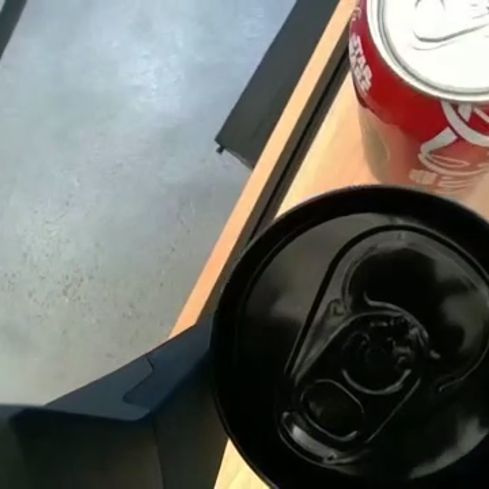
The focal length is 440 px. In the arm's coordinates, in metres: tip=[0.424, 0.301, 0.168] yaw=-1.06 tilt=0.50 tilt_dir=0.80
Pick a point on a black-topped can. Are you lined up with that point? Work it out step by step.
Black-topped can: pixel (386, 356)
Going straight down, the gripper lands at: (350, 326)
Error right in the picture ≈ 0.009 m
Error up in the picture ≈ -0.005 m
Picture right, in the arm's axes = (cos(yaw), sin(yaw)) = (cos(-1.06), sin(-1.06)) = (0.489, -0.872)
Picture up, in the arm's axes = (-sin(yaw), cos(yaw)) = (0.872, 0.489)
Move = error right * picture right + error up * picture up = 0.009 * (0.489, -0.872) + (-0.005) * (0.872, 0.489) = (0.000, -0.010) m
Target = tip + move = (0.424, 0.301) + (0.000, -0.010) = (0.424, 0.291) m
Length of the move = sqrt(0.000^2 + (-0.010)^2) = 0.010 m
Lined up (within 0.02 m)? 0.010 < 0.02, so yes
